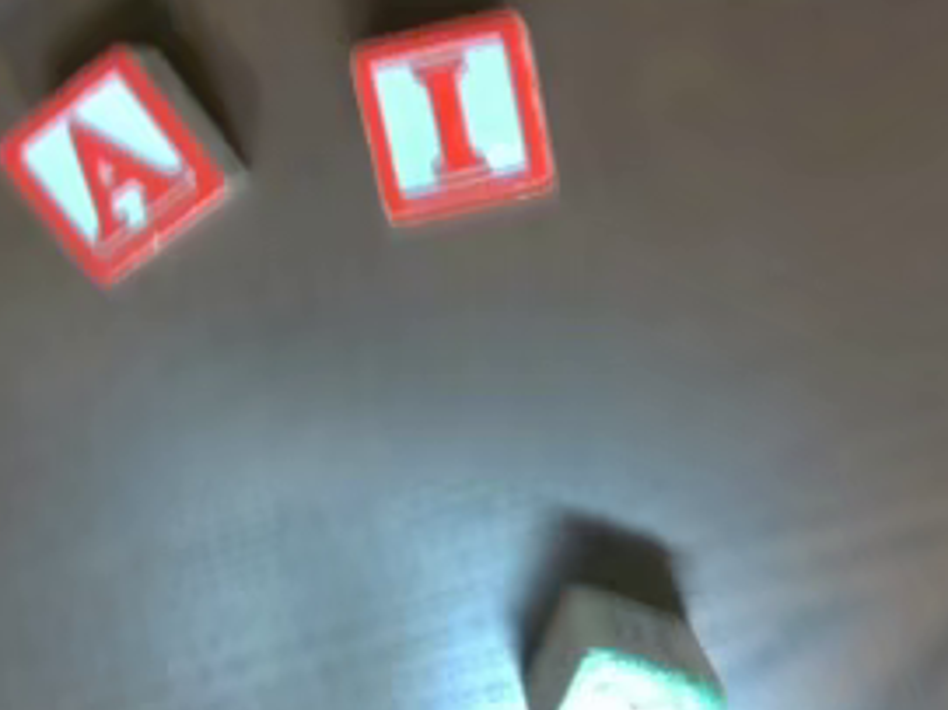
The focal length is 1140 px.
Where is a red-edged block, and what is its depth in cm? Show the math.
Position in the image: (442, 75)
Edge pixels: (434, 25), (475, 209)
Span in the image = √((475 - 434)² + (209 - 25)²) = 189 px
Actual span ≈ 3.1 cm
Distance = focal length · actual span / span in the image = 1140 · 3.1 / 189 = 18.7 cm
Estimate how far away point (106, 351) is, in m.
0.234
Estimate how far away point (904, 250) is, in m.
0.230
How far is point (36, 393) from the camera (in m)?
0.237
